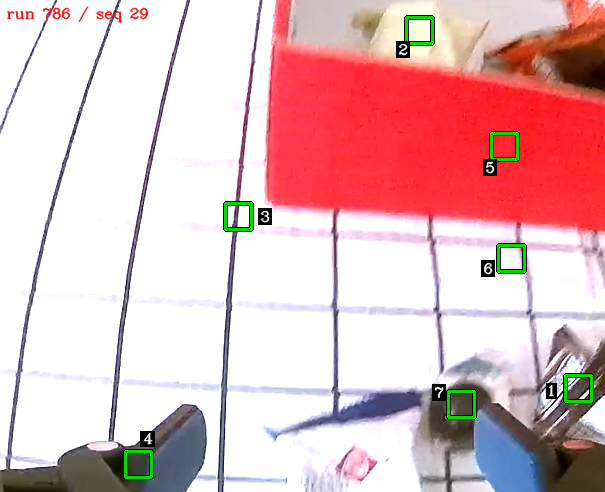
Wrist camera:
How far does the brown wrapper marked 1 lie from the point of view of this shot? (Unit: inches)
8.3 inches
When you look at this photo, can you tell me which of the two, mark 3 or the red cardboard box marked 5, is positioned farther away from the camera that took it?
Mark 3
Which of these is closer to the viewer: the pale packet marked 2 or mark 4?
Mark 4
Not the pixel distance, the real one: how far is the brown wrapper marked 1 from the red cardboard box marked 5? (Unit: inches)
4.0 inches
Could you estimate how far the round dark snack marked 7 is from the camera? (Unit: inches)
8.9 inches
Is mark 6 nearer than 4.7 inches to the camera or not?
No
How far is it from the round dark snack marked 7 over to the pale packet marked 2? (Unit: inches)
6.3 inches
